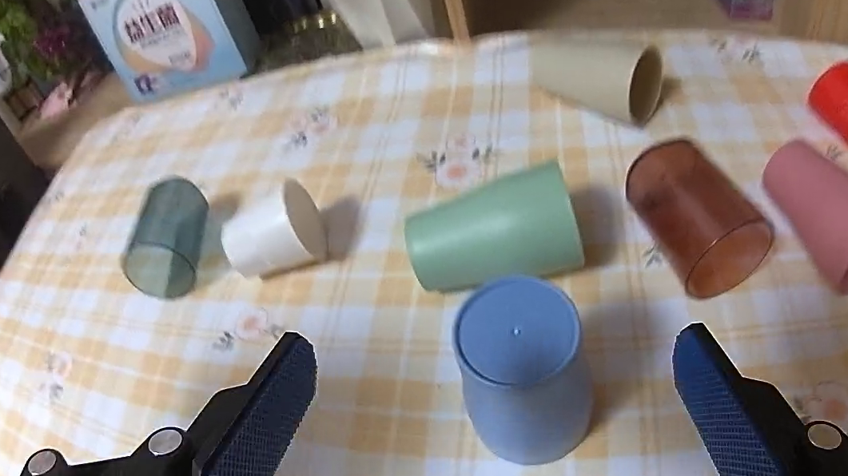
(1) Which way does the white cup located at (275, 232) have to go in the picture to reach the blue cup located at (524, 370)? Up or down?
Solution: down
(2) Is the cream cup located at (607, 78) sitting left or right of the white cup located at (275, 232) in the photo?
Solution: right
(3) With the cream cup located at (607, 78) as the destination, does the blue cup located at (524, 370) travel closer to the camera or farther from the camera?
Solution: farther
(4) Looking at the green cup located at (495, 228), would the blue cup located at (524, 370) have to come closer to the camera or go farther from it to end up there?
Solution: farther
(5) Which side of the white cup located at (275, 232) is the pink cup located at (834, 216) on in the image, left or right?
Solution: right
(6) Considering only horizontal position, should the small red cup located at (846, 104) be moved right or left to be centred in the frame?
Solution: left
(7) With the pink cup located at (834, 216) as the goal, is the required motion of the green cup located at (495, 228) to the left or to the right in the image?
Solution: right
